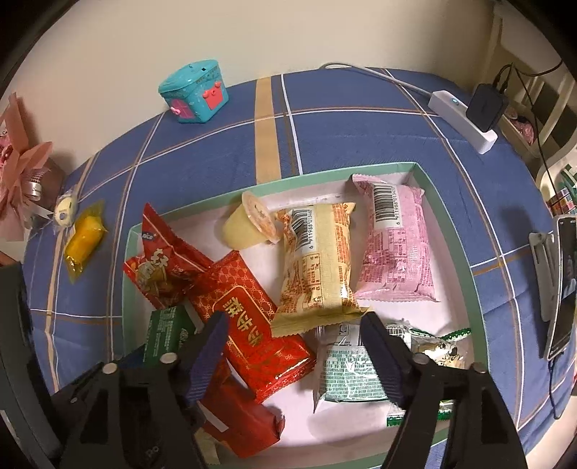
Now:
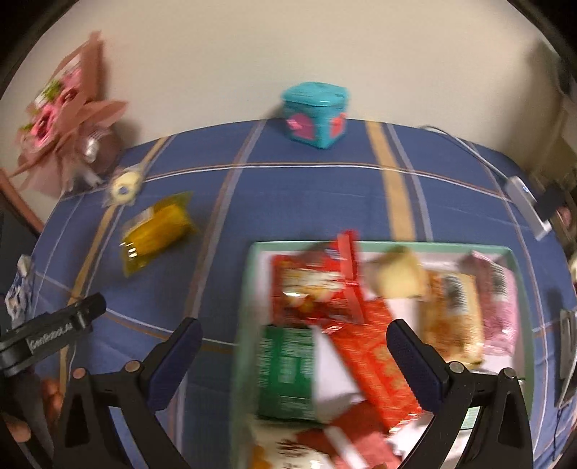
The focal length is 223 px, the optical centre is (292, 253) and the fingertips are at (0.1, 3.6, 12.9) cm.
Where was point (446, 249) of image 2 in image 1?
[315, 181]
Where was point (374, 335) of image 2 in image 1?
[224, 289]
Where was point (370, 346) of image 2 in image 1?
[221, 301]
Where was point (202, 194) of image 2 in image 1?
[112, 198]
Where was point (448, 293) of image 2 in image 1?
[295, 230]
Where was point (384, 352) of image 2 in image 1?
[236, 305]
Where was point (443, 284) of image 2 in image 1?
[292, 221]
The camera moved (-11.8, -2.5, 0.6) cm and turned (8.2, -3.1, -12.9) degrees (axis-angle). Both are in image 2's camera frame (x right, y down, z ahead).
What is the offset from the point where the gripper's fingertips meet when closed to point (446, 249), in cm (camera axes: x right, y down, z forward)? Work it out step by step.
In image 1: (315, 181)
Lens distortion: too large to triangulate
Depth ≈ 18.1 cm
Right of the camera ≈ 15.3 cm
Down from the camera ≈ -0.4 cm
From the fingertips = (right, down, depth) - fingertips = (15.3, -0.4, 18.1) - (0.1, 3.6, 12.9) = (15.2, -4.0, 5.2) cm
Between the fingers? no
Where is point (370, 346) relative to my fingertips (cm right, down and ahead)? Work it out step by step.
In image 1: (221, 301)
Lens distortion: too large to triangulate
Depth ≈ 15.7 cm
Right of the camera ≈ 6.2 cm
Down from the camera ≈ 7.3 cm
From the fingertips = (right, down, depth) - fingertips = (6.2, 7.3, 15.7) - (0.1, 3.6, 12.9) = (6.1, 3.7, 2.8) cm
Between the fingers? no
